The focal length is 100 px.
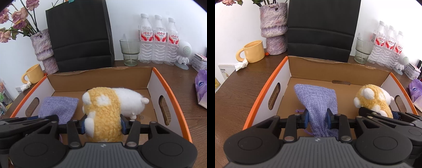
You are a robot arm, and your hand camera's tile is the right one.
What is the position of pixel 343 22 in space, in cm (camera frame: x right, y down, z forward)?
(8.9, -22.5, 27.4)

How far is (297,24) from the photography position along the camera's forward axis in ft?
0.982

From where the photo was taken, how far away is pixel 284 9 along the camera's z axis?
277 mm

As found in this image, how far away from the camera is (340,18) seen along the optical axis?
0.268 m

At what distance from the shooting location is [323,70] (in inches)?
10.66

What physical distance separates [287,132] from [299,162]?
3.2 cm

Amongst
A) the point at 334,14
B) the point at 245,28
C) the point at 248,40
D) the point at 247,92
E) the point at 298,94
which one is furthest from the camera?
the point at 248,40

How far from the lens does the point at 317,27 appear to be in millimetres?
302

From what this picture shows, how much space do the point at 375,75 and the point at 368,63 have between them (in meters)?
0.199

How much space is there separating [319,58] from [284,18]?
0.757ft

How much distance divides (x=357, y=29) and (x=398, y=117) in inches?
16.35

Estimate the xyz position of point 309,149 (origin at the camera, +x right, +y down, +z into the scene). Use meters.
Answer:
(-0.005, 0.038, 0.049)

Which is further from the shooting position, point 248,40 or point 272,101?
point 248,40

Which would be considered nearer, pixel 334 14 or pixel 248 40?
pixel 334 14

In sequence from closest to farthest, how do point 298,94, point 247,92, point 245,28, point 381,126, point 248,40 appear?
1. point 381,126
2. point 298,94
3. point 247,92
4. point 245,28
5. point 248,40

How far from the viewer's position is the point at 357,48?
0.383m

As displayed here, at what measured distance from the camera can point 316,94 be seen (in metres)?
0.165

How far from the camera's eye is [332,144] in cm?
5.4

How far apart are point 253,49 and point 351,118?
1.415 feet

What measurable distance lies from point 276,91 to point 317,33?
10.00 inches

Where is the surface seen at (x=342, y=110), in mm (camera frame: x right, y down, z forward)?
(58, 57, 219)

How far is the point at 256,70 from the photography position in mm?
309

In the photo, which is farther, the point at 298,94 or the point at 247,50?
the point at 247,50
